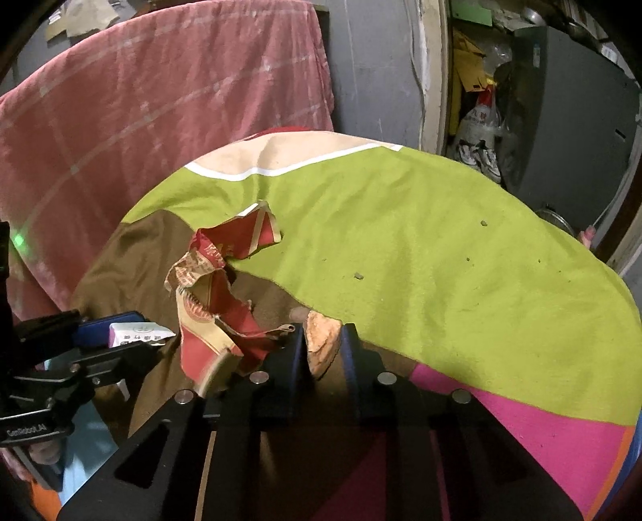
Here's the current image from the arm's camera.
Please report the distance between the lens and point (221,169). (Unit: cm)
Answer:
20 centimetres
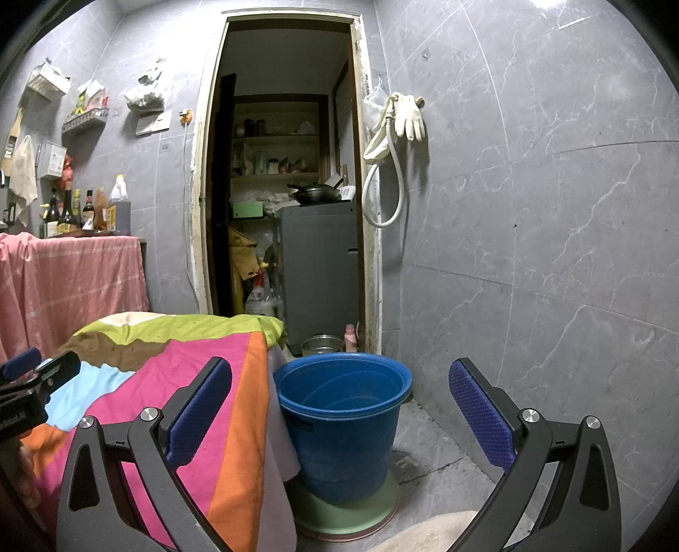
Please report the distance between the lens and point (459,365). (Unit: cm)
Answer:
10 centimetres
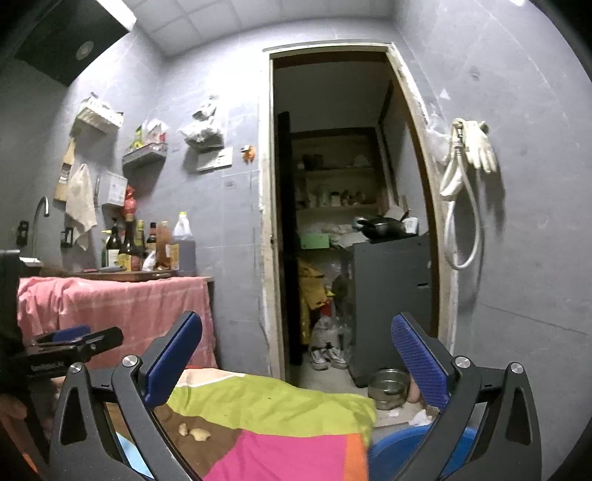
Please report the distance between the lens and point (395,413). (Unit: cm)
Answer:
79 centimetres
